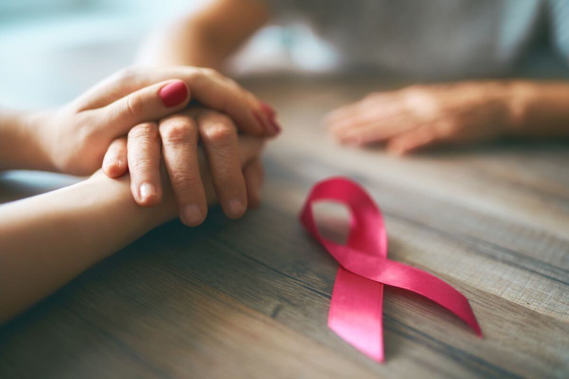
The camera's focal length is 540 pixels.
distance camera the ribbon loop located at (370, 271)
28.8 cm

Compute the depth of pixel (62, 165) in camera coordinates.
32.5 cm

If I'm looking through this camera, how far away is pixel (171, 112)?
32.1 cm

i need the depth for pixel (568, 284)
29.0 cm

For this image, determine the depth of pixel (498, 309).
27.1 cm

